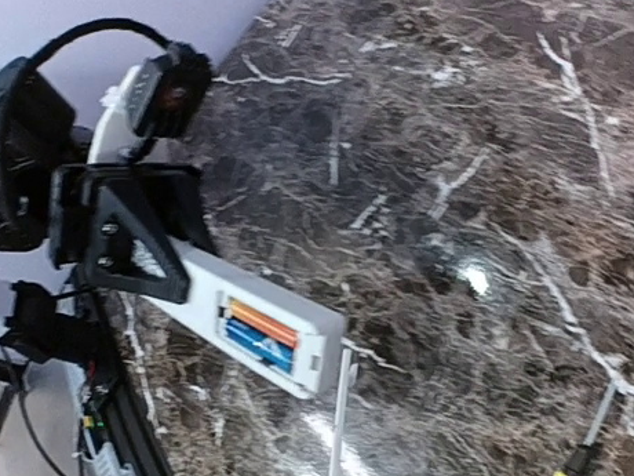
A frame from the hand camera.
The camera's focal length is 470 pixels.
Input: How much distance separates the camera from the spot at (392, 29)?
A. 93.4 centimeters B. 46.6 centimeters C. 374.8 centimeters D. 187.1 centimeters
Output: B
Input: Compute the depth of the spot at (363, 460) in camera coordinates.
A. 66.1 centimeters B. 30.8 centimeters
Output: B
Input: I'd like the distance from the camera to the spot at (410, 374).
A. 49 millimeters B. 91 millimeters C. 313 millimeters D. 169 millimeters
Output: C
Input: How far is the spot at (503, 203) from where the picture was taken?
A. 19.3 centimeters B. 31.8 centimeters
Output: B
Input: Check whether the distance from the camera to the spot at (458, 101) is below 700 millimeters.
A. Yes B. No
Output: A
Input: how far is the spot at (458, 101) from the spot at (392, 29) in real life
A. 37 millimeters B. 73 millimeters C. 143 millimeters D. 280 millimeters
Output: C
